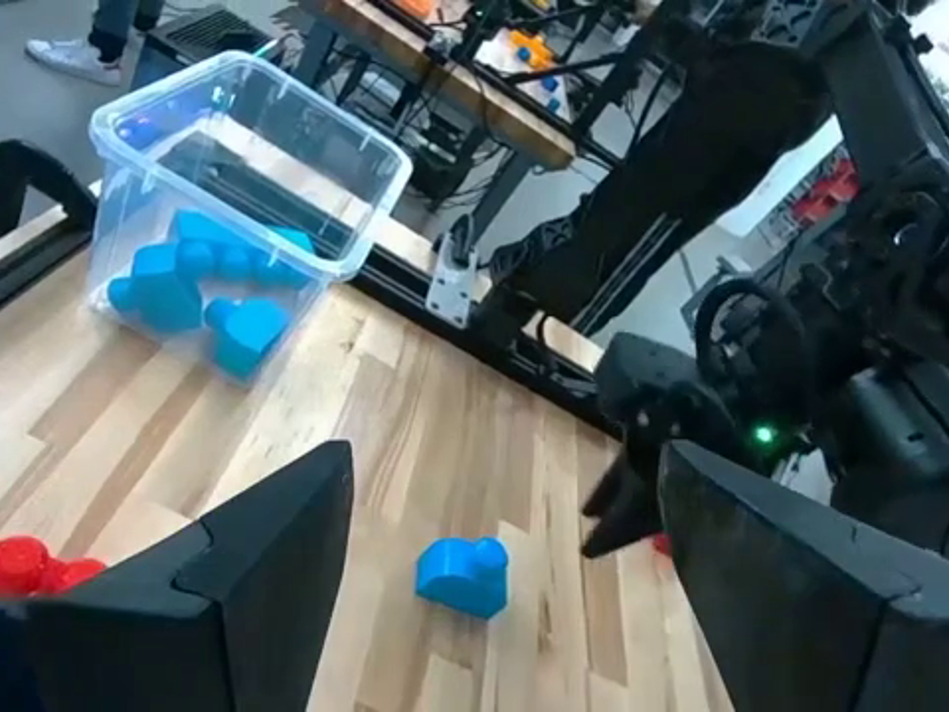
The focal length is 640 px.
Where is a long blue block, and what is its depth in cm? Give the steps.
Location: (461, 566)
Edges: (416, 578), (505, 578)
Size in pixels = 505 − 416 = 89 px
Physical size ≈ 6.4 cm
Depth = focal length × physical size / size in pixels = 640 × 6.4 / 89 = 46.0 cm
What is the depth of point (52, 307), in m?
0.460
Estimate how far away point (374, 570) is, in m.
0.458
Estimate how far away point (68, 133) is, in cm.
201.7
